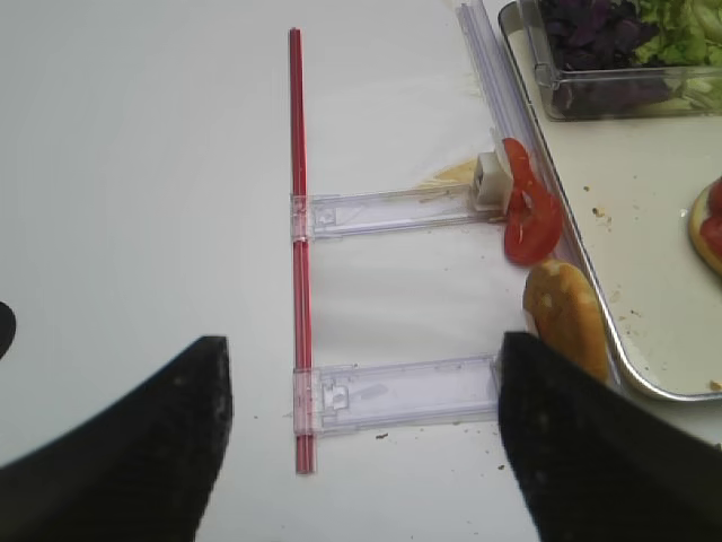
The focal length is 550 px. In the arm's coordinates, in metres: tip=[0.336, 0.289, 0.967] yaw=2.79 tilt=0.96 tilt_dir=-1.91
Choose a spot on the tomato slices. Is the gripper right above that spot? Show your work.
Tomato slices: at (529, 213)
Spot straight below the gripper: (369, 518)
Offset right in the image ≈ 0.112 m
Offset up in the image ≈ 0.180 m
Image right, in the arm's axes = (cos(yaw), sin(yaw)) = (cos(2.79), sin(2.79)) = (-0.939, 0.344)
Image up, in the arm's axes = (-sin(yaw), cos(yaw)) = (-0.344, -0.939)
Move = offset right × image right + offset up × image up = 0.112 × (-0.939, 0.344) + 0.180 × (-0.344, -0.939) = (-0.167, -0.130) m
New position = tip + move = (0.336, 0.289) + (-0.167, -0.130) = (0.169, 0.159) m
Length of the move = √((-0.167)² + (-0.130)²) = 0.212 m
Lined up (within 0.02 m)? 0.212 ≥ 0.02, so no
